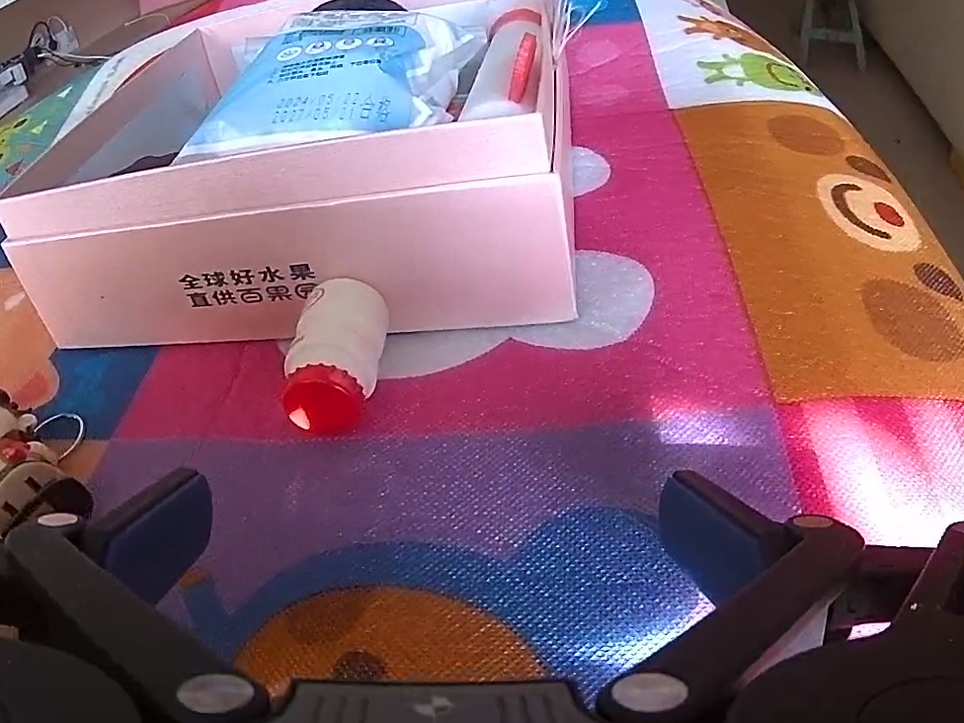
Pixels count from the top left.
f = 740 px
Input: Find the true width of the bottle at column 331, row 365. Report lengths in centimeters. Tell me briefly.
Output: About 2.5cm, judging by the image.
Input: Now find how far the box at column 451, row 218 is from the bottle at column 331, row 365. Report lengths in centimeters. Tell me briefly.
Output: Somewhere around 5.2cm.
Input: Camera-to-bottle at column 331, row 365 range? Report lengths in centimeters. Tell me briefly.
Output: The camera is 19.4cm from the bottle at column 331, row 365.
